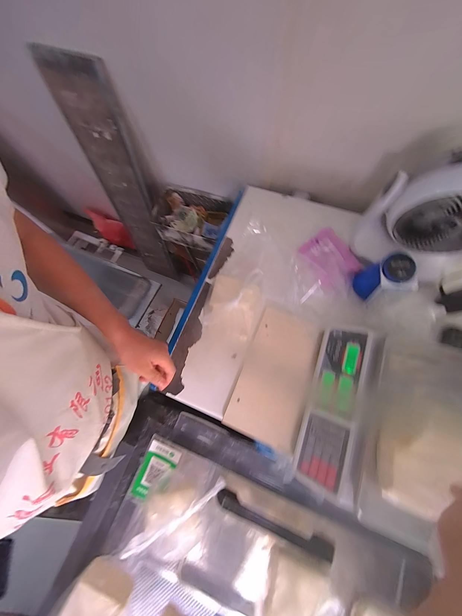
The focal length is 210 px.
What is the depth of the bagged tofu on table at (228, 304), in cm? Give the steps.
Endpoints: (246, 281), (224, 338)
True span ≈ 15.3 cm
Apparent span = √((246 - 224)² + (338 - 281)²) = 61 px
Distance from the camera = focal length × true span / apparent span = 210 × 15.3 / 61 = 52.7 cm
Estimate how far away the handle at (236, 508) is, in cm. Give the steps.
Endpoints: (217, 493), (334, 555)
True span ≈ 28.4 cm
Apparent span = √((334 - 217)² + (555 - 493)²) = 132 px
Distance from the camera = focal length × true span / apparent span = 210 × 28.4 / 132 = 45.2 cm
